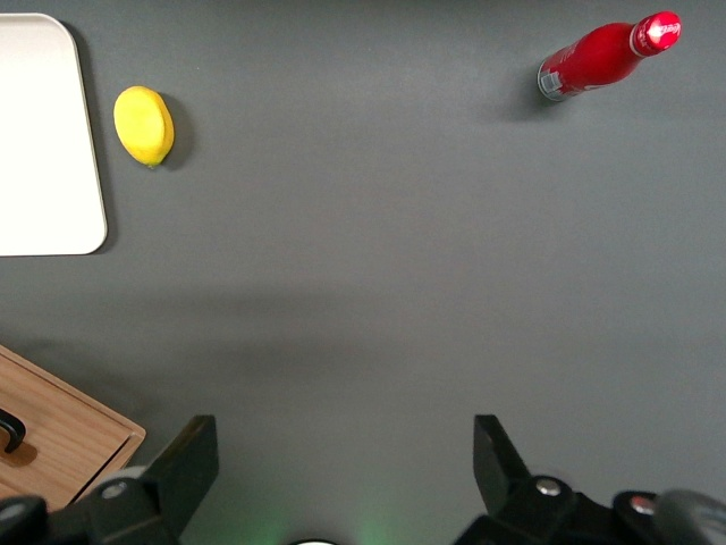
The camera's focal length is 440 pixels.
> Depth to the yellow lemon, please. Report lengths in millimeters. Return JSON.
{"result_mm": 478}
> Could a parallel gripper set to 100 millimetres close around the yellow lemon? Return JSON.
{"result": true}
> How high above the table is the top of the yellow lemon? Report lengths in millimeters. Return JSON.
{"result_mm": 42}
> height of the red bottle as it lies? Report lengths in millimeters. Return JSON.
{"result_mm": 195}
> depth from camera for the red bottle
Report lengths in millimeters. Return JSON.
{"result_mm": 374}
